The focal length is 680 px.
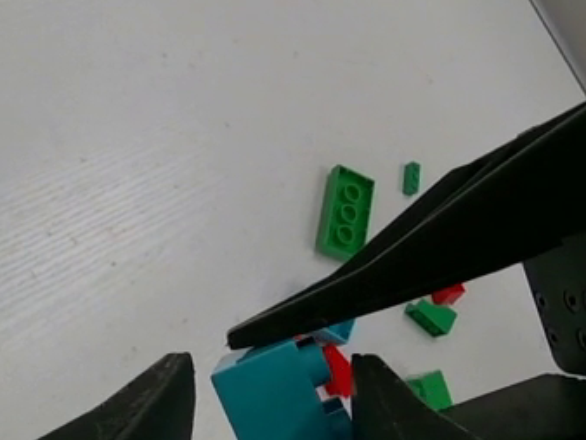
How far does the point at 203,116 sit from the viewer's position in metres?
0.451

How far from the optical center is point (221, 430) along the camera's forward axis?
15.33 inches

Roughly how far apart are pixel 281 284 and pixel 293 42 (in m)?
0.183

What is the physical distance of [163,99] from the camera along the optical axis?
0.442 metres

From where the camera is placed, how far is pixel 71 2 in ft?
1.418

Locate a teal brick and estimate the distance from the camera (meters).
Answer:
[279,430], 0.139 meters

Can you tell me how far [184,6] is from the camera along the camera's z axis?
47.2cm

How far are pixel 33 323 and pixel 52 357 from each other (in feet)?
0.070

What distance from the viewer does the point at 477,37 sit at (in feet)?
2.001

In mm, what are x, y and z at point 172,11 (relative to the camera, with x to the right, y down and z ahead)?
(-80, -137, 466)

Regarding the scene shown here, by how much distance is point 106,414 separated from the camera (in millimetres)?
103

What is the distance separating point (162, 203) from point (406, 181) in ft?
0.628

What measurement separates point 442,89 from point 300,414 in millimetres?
470

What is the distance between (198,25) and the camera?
47.3cm

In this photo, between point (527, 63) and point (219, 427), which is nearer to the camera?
point (219, 427)

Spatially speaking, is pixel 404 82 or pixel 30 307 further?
pixel 404 82

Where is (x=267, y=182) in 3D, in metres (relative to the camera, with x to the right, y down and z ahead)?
(-0.017, -0.024, 0.459)

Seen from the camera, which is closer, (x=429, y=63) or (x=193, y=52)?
(x=193, y=52)
